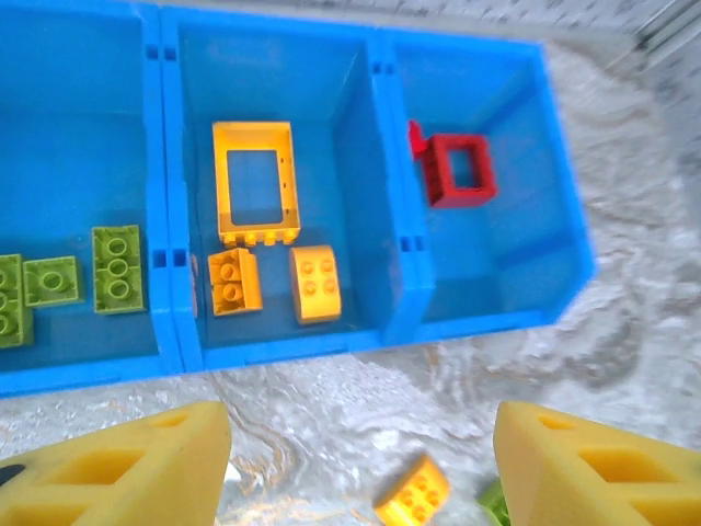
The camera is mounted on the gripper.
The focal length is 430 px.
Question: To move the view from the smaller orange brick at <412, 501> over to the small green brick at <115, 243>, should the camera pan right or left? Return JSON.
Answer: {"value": "left"}

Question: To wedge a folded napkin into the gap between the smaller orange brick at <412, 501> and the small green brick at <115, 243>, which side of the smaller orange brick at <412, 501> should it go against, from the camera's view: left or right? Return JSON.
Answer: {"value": "left"}

